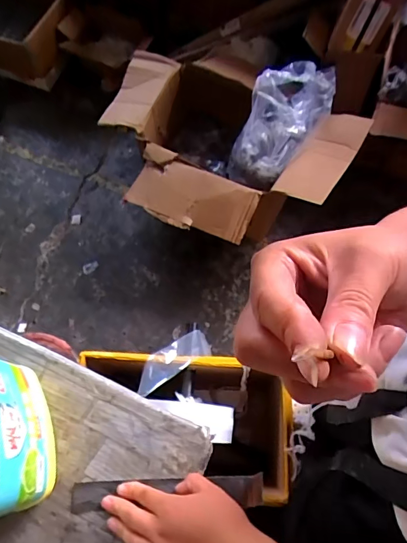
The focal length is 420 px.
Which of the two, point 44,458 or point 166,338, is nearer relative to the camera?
point 44,458

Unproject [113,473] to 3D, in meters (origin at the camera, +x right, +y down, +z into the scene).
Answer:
(-0.102, 0.228, 0.469)

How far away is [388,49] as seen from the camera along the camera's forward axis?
1.216 m

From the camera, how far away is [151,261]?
1417mm

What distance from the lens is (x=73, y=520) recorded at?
45.3cm

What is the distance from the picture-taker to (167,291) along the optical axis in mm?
1425

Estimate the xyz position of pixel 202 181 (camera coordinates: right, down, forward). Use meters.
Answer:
(-0.002, -0.252, 1.169)

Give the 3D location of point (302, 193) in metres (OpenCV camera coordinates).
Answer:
(0.264, -0.207, 1.107)

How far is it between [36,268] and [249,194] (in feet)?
2.538

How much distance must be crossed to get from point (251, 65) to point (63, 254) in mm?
945

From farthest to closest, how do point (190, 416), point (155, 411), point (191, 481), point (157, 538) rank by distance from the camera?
point (190, 416), point (155, 411), point (191, 481), point (157, 538)

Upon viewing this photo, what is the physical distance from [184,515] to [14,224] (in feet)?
4.338

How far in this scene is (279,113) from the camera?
107.5 centimetres

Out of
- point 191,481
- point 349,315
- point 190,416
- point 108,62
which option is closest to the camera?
point 349,315

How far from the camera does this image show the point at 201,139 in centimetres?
146.1

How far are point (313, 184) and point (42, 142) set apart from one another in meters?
1.019

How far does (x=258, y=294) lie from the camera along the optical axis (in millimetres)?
170

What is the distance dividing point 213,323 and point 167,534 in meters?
0.965

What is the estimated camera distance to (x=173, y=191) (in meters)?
1.192

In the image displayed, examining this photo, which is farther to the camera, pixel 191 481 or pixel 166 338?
pixel 166 338

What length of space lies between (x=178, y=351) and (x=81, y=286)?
1.932 ft

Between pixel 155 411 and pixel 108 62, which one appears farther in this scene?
pixel 108 62

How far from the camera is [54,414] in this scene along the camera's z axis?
0.495m
